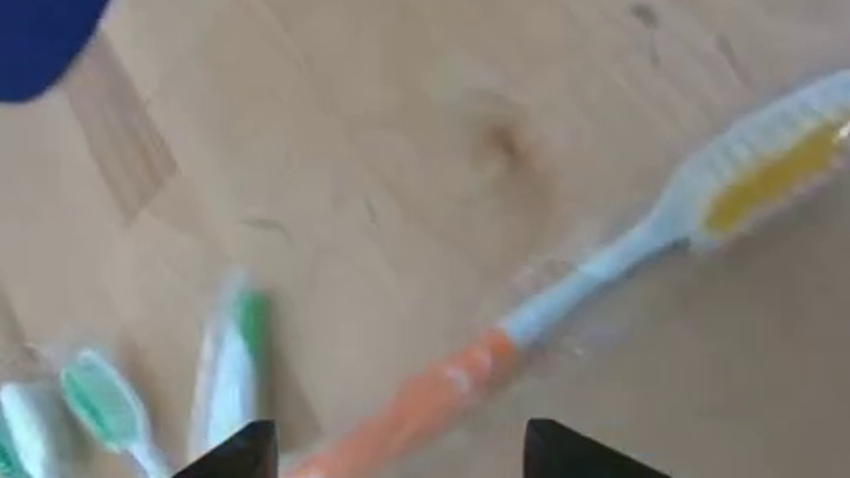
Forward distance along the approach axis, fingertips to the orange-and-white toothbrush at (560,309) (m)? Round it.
0.02 m
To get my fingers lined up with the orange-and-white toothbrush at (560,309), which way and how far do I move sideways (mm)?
Right by 31 mm
